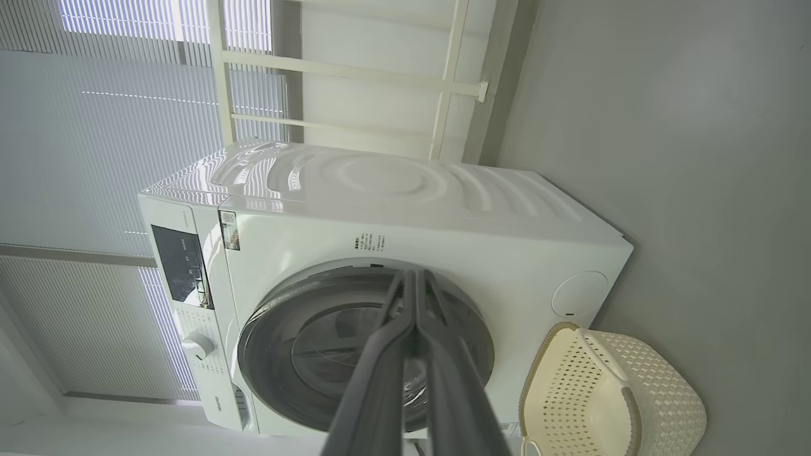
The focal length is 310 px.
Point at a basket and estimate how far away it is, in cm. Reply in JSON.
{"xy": [665, 406], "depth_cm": 35.4}
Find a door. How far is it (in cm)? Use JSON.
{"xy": [272, 330], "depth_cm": 50.2}
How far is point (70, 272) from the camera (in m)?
1.55
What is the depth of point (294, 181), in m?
0.55
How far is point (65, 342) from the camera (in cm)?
177.3
